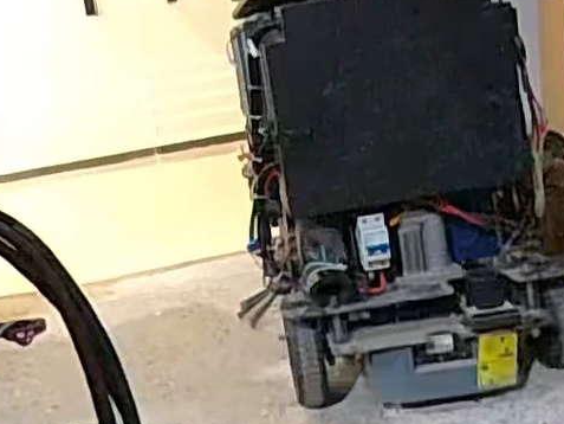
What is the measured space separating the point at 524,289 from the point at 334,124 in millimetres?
359

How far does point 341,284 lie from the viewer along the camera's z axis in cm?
117.1

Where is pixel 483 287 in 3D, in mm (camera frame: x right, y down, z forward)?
(288, 107, 1190)

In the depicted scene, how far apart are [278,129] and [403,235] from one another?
0.244m

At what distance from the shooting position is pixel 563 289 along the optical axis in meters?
1.180

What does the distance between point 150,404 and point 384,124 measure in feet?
1.960

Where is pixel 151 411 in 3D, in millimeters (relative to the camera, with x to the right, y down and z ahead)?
(-214, 326, 1303)

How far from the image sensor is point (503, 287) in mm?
1191

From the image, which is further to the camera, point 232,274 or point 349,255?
point 232,274

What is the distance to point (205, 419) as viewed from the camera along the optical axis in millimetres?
1270

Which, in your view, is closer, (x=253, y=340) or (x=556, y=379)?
(x=556, y=379)

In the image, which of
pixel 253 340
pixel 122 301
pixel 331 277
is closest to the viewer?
pixel 331 277

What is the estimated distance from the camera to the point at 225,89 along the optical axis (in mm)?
2481

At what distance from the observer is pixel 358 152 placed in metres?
1.219

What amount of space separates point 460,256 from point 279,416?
370mm

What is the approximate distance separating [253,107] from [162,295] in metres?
0.894

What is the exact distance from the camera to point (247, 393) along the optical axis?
1.330m

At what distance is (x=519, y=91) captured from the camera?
121.5 centimetres

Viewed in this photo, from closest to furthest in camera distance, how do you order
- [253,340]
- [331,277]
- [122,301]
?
[331,277], [253,340], [122,301]

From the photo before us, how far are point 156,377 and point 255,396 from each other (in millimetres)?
224

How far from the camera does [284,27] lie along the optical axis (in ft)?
3.682

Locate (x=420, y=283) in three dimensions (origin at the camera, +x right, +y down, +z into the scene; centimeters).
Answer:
(20.1, 10.4, 120.1)

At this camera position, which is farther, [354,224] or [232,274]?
[232,274]
